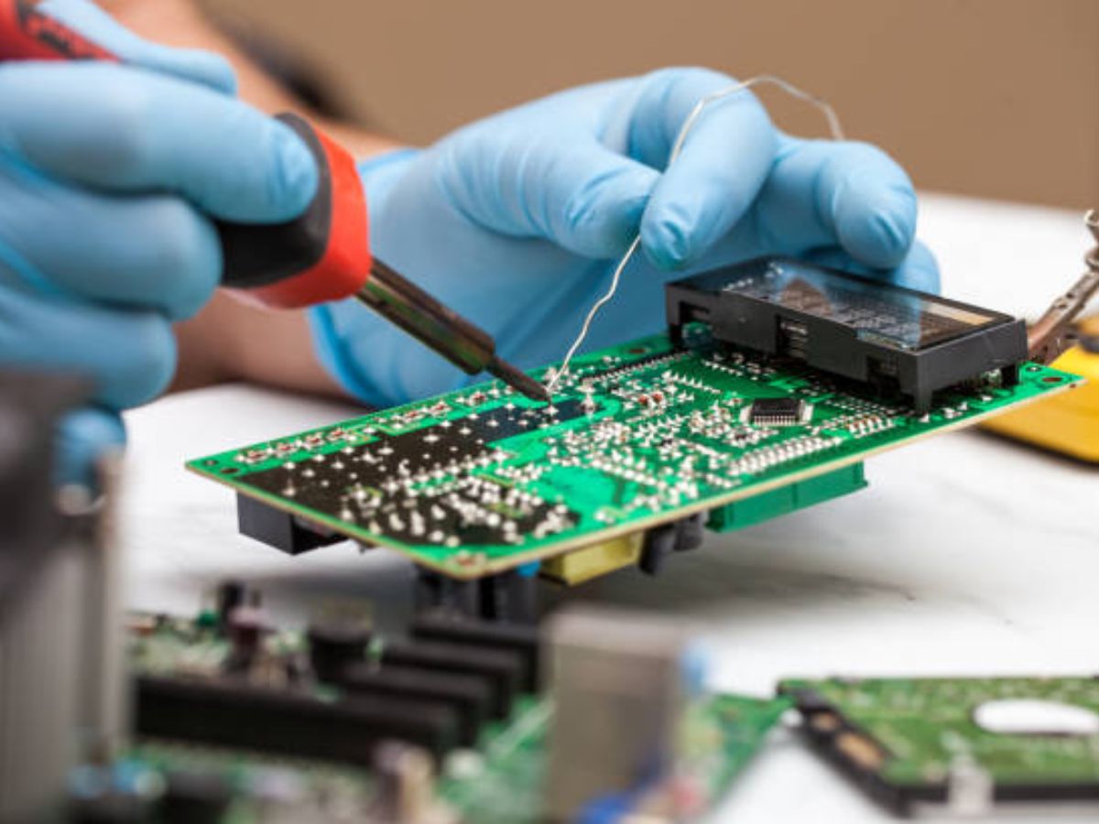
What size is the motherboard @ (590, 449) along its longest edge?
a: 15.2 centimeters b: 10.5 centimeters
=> a
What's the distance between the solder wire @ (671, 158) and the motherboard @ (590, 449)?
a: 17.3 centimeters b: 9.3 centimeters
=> b
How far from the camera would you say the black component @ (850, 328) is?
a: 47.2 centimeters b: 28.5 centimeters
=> a
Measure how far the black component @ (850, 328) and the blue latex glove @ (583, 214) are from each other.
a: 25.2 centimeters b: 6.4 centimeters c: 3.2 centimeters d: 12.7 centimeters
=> b
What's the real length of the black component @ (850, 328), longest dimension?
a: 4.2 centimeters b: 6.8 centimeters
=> b
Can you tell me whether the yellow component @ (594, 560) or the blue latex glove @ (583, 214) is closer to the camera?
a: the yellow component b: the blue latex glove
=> a
